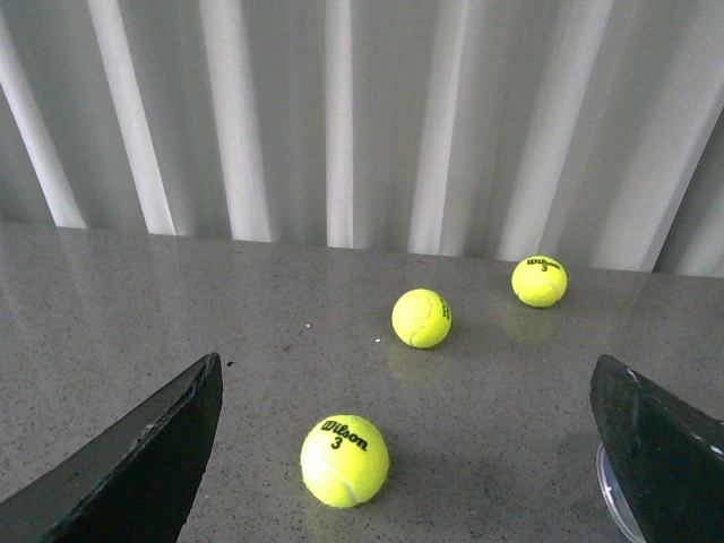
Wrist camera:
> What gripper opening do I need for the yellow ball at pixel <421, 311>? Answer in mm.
63mm.
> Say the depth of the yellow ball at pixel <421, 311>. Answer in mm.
490mm.
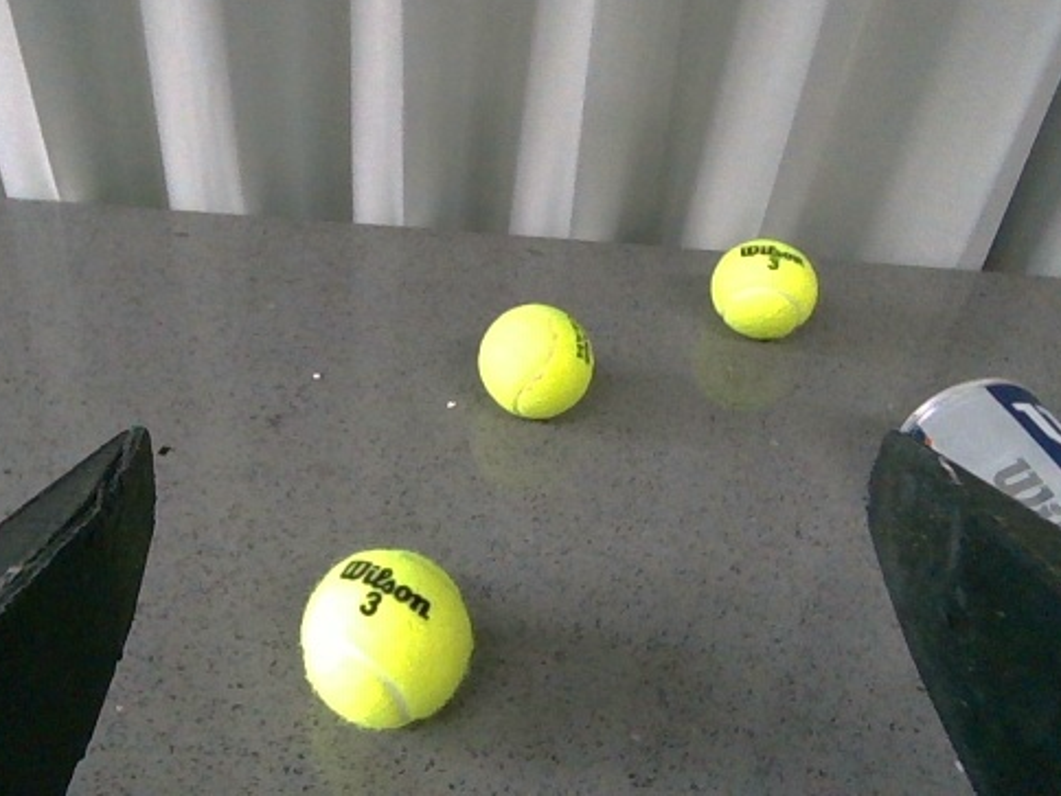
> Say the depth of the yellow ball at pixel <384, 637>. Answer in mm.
320mm.
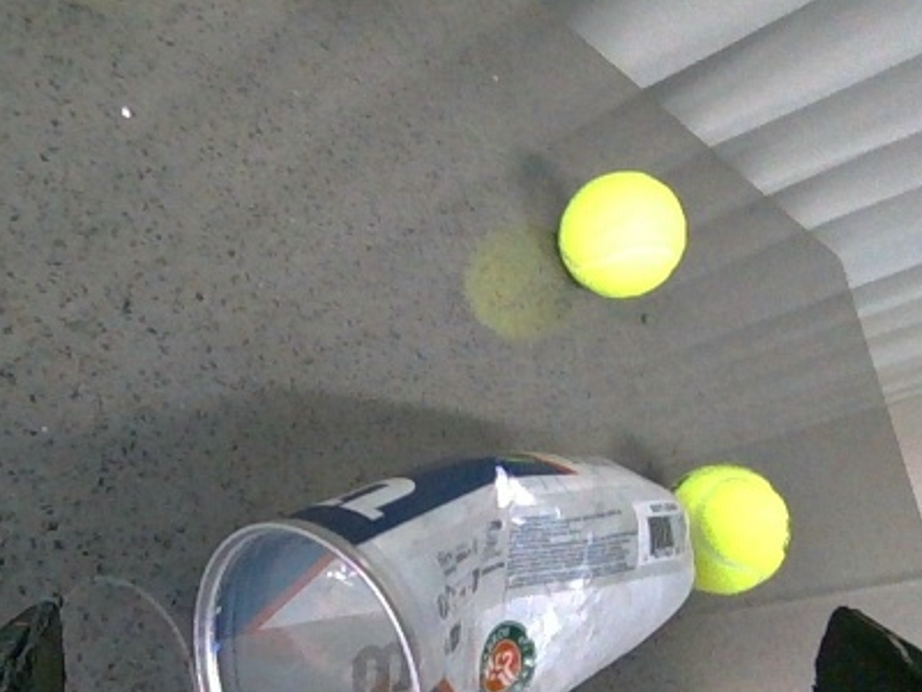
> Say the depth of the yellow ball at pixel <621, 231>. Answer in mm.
483mm.
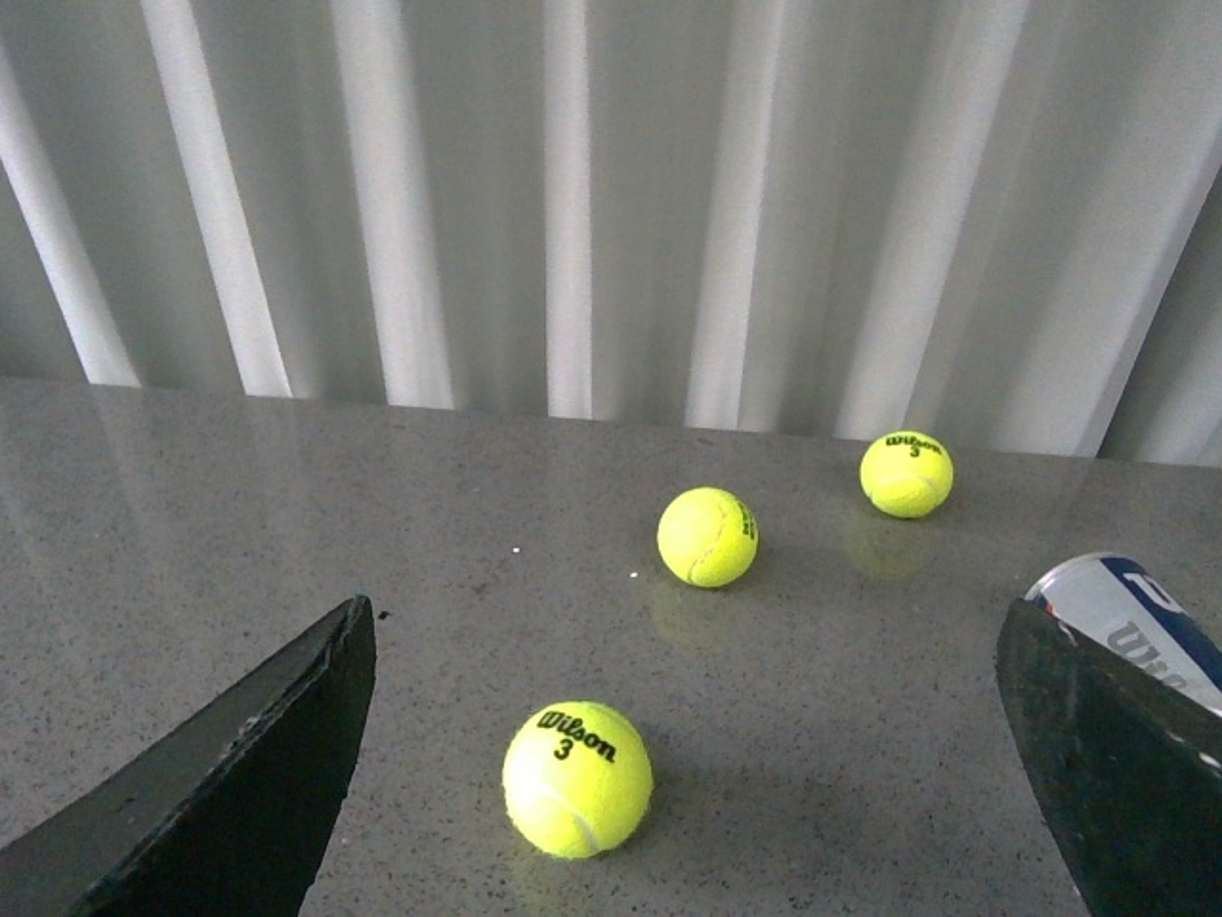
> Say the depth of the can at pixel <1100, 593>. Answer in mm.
348mm.
